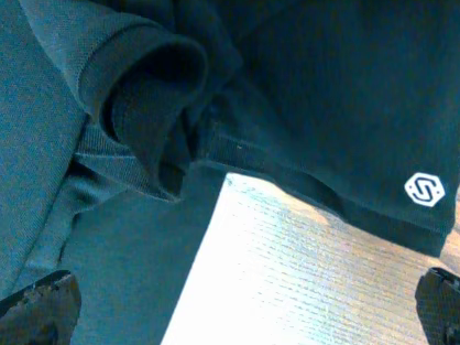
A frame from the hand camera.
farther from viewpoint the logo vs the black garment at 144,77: logo
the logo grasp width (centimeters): 2
